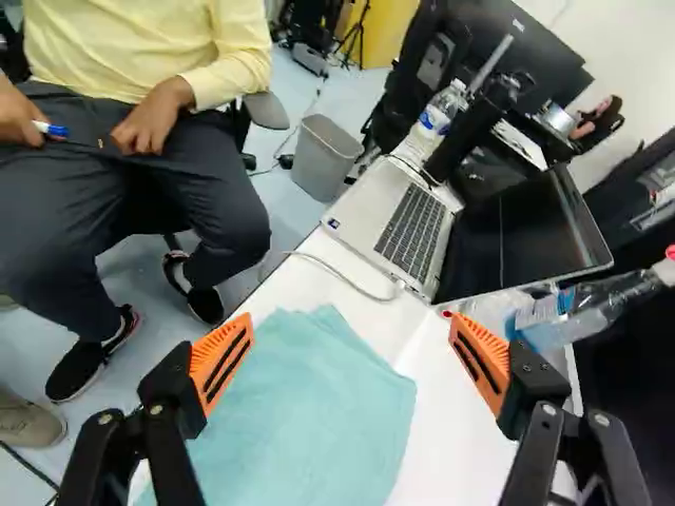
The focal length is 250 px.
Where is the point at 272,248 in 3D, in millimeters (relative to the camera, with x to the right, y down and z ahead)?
(-376, -71, 1267)

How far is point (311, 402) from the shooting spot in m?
0.241

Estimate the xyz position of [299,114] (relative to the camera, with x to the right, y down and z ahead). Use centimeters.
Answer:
(-40.0, -121.7, 206.8)

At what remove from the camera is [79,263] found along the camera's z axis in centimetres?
45.1

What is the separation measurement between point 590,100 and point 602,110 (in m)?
0.530

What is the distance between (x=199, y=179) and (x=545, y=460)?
2.120 feet

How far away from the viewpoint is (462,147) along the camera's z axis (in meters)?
0.593

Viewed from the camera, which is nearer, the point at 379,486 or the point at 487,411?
the point at 379,486

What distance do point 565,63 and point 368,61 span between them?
2.981 metres

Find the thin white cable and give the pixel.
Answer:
(348, 279)

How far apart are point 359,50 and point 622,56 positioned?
3.252 metres

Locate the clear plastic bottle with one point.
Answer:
(590, 316)

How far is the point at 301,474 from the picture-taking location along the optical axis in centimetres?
20.5

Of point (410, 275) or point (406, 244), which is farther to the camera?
point (406, 244)

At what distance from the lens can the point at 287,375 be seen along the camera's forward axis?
246 millimetres

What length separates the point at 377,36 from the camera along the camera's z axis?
127.41 inches

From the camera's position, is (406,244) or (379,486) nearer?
(379,486)

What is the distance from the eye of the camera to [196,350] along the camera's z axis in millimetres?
134

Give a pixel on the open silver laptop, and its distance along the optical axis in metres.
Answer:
(394, 226), 0.475 metres

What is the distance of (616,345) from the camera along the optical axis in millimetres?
385
